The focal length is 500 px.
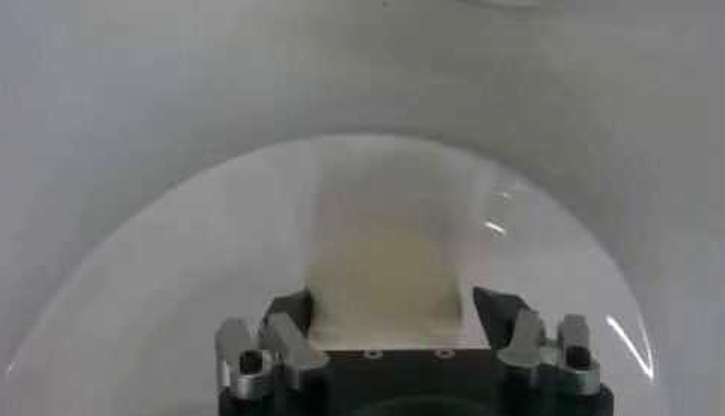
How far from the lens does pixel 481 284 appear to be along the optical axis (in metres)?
0.247

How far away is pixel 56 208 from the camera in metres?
0.221

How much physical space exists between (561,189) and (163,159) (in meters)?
0.202

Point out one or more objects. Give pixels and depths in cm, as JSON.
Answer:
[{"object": "plate", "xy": [100, 296], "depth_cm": 20.9}]

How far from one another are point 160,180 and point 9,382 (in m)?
0.099

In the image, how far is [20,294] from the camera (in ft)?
0.719

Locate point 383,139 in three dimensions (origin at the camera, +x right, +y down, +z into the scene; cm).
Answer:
(0.9, -3.0, 21.9)

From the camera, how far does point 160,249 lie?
0.212m

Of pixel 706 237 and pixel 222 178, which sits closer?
pixel 222 178

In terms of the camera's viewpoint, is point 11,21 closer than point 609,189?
Yes

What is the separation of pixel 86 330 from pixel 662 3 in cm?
33.9

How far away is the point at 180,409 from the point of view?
22.7cm

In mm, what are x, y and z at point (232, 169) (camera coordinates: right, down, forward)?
(-54, -16, 208)

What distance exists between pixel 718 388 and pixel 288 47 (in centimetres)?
30.8

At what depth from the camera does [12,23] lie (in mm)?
216

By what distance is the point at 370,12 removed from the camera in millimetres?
244

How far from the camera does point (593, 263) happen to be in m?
0.245

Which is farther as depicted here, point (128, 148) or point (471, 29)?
point (471, 29)
